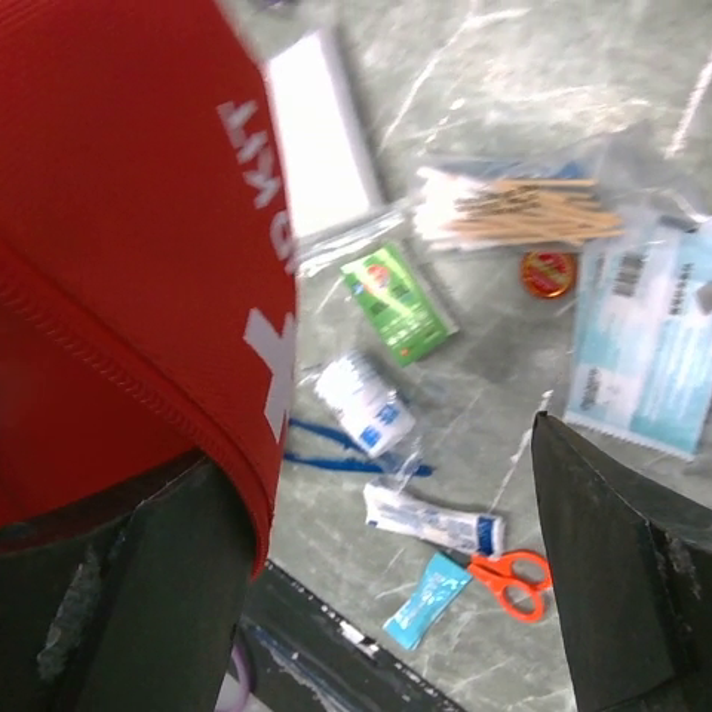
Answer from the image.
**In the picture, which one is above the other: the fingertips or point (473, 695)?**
The fingertips.

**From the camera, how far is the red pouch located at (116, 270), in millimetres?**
90 mm.

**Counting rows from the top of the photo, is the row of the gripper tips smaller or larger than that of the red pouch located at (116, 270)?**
Larger.

